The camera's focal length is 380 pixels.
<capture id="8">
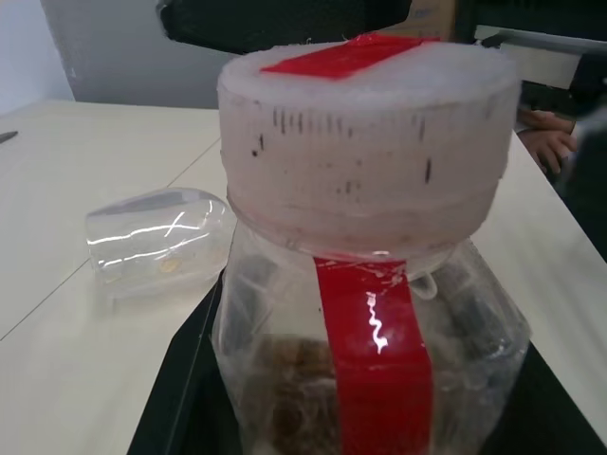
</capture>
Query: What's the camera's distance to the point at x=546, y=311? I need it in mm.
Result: 252
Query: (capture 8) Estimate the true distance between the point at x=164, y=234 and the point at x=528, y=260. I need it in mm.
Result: 271
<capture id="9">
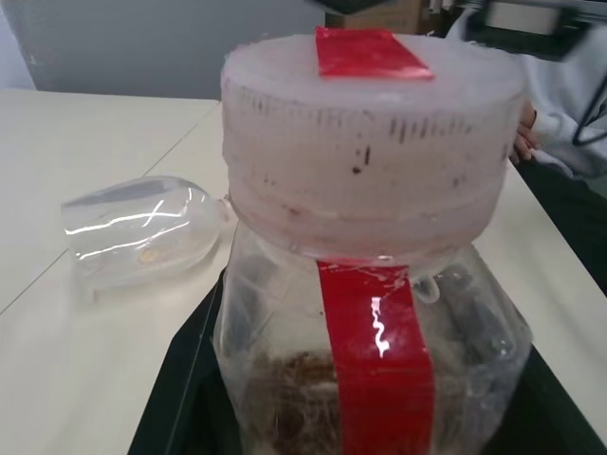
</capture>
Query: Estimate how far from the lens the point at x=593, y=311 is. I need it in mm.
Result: 248
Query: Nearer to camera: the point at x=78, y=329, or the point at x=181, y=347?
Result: point at x=181, y=347
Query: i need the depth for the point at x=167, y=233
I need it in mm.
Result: 237
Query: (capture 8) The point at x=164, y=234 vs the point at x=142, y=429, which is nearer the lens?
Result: point at x=142, y=429
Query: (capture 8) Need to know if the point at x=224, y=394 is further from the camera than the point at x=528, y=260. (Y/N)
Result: N
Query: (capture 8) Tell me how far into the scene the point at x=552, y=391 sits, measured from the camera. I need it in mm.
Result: 63
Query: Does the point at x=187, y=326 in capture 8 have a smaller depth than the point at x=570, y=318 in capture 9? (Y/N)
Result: Y
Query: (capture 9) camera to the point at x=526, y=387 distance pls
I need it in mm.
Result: 63
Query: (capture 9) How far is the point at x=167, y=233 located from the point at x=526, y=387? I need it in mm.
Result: 216
